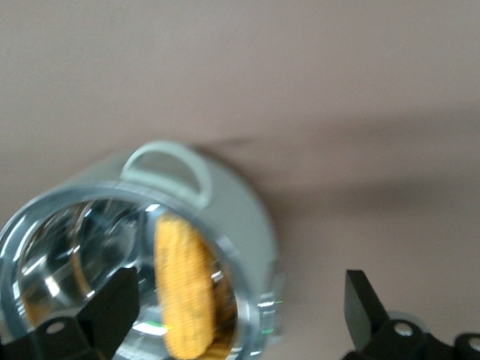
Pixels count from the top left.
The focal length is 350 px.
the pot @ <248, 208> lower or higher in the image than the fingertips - higher
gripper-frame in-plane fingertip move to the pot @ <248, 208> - left by 0.3 inches, down by 0.9 inches
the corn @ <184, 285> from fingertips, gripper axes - left by 2.6 inches, down by 3.4 inches, forward by 6.3 inches
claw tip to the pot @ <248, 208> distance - 7.7 inches
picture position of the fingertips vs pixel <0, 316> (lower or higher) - higher
